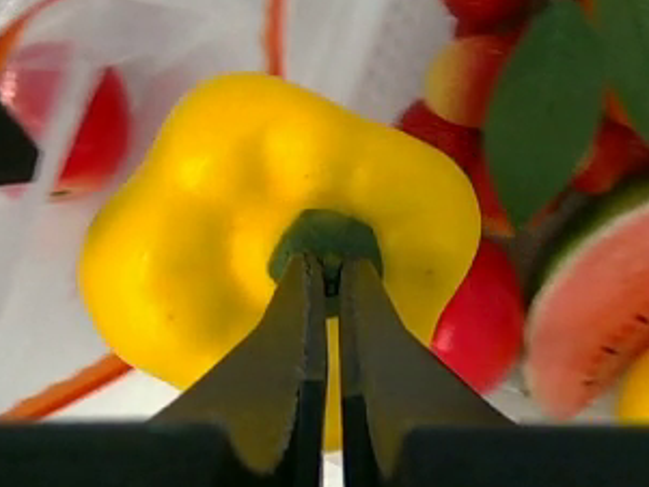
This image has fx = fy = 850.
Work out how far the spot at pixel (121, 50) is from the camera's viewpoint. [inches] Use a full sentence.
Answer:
The depth of the spot at pixel (121, 50) is 18.2 inches.
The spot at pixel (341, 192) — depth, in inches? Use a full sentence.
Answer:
The estimated depth of the spot at pixel (341, 192) from the camera is 6.3 inches.
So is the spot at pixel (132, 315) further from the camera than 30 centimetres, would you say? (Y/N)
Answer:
N
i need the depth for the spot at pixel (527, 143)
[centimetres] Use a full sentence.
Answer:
The spot at pixel (527, 143) is at a depth of 30.2 centimetres.
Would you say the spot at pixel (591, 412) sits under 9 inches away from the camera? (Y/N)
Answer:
N
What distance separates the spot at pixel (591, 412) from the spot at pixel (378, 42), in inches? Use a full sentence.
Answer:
The real-world distance between the spot at pixel (591, 412) and the spot at pixel (378, 42) is approximately 7.7 inches.
